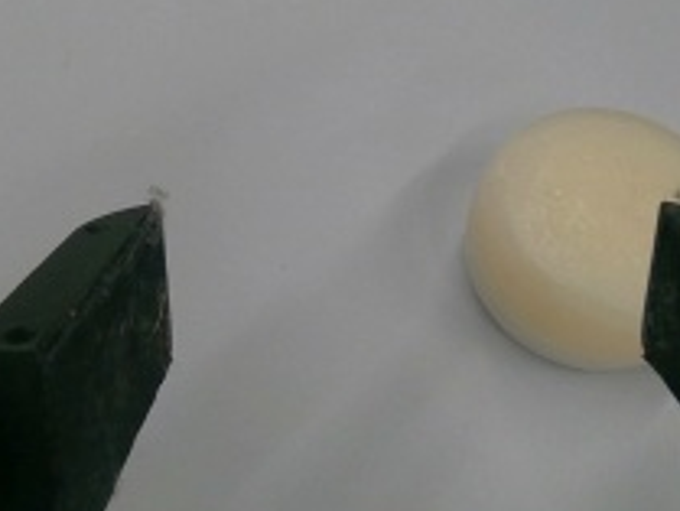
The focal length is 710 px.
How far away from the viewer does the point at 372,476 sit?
172 mm

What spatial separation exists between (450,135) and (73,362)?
17.2cm

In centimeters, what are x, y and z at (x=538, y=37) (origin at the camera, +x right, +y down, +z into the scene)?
(7.1, -7.8, 24.8)

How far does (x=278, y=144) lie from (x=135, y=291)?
140mm

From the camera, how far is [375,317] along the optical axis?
0.631 ft

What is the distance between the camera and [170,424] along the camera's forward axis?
17.7 cm

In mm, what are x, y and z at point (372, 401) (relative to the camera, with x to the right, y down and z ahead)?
(8, 37, 181)

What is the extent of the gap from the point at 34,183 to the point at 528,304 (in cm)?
14.7

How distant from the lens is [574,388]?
18.4 centimetres

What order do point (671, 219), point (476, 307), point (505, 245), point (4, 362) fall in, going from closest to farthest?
1. point (4, 362)
2. point (671, 219)
3. point (505, 245)
4. point (476, 307)

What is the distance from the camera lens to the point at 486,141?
224mm

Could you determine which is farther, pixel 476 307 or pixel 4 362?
pixel 476 307

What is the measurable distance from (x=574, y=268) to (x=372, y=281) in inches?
2.20

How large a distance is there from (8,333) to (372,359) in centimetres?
12.5

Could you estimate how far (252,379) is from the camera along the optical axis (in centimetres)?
18.3

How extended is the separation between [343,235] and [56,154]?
9.3 cm

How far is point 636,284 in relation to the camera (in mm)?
164

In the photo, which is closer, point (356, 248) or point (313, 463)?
point (313, 463)

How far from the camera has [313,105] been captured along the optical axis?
22.9 cm

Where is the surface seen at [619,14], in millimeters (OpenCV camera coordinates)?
(103, -89, 255)

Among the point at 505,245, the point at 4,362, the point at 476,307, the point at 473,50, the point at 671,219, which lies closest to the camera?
the point at 4,362

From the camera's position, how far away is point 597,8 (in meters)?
0.26

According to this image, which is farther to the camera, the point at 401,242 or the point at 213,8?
the point at 213,8
